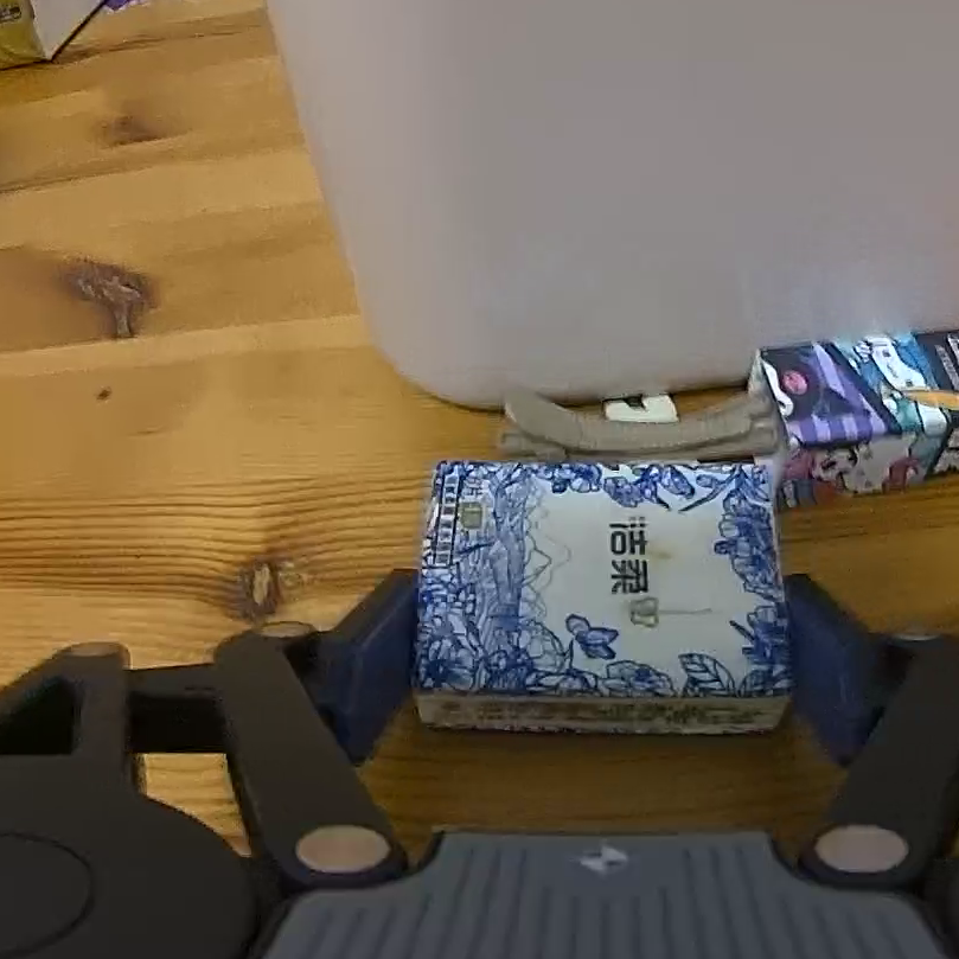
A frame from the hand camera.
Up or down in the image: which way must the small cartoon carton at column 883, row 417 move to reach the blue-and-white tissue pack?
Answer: down
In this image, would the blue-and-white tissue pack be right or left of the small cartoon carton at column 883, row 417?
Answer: left
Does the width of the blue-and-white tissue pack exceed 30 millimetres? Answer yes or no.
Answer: yes
